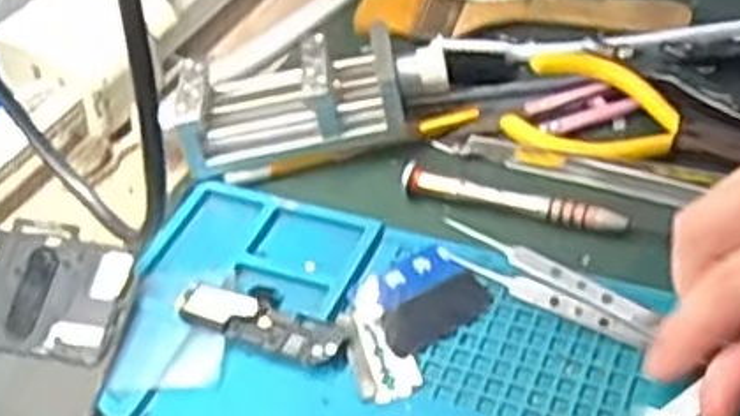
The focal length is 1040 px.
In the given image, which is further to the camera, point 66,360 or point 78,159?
point 78,159

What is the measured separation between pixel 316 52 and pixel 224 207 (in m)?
0.08

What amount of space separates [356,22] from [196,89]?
110 millimetres

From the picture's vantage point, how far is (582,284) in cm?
37.1

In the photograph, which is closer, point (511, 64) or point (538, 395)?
point (538, 395)

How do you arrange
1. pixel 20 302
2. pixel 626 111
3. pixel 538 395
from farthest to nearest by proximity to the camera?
pixel 626 111, pixel 20 302, pixel 538 395

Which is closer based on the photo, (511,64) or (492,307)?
(492,307)

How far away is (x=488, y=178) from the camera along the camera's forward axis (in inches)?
17.14

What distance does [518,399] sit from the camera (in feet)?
1.20

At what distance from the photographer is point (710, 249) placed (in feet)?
1.08

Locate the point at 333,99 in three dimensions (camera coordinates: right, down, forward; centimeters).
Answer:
(-1.6, -4.9, 46.5)

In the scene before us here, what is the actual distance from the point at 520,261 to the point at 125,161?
0.675 feet

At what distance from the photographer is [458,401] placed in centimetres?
36.8

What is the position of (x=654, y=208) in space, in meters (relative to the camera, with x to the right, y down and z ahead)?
(0.116, 0.000, 0.419)

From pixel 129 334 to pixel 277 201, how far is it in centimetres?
8.2

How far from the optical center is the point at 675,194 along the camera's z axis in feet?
1.36

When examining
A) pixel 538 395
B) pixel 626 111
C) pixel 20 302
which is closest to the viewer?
pixel 538 395

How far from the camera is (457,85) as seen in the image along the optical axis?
0.48 metres

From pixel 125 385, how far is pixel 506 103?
204mm

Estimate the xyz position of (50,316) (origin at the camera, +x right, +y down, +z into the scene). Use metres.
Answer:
(-0.119, 0.040, 0.402)

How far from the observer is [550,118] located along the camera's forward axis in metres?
0.46

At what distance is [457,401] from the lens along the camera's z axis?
36.8cm

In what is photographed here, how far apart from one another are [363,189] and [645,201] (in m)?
0.12
